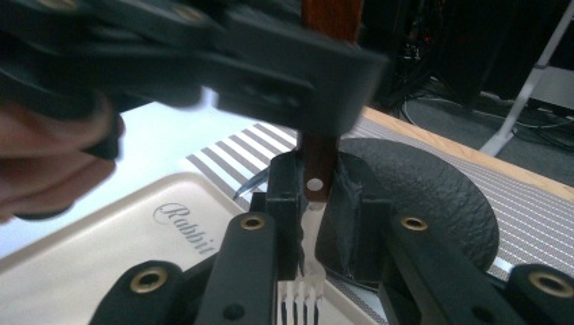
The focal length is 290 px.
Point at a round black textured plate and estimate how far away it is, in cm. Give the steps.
Pixel: (433, 192)
Edge pixels: (354, 140), (498, 239)
Size in pixels = √((498 − 354)² + (239 − 140)²) = 175 px
Physical size ≈ 18.1 cm
Distance = focal length × physical size ÷ size in pixels = 290 × 18.1 ÷ 175 = 30.0 cm
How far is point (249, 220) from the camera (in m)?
0.068
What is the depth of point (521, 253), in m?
0.271
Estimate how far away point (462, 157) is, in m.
0.414
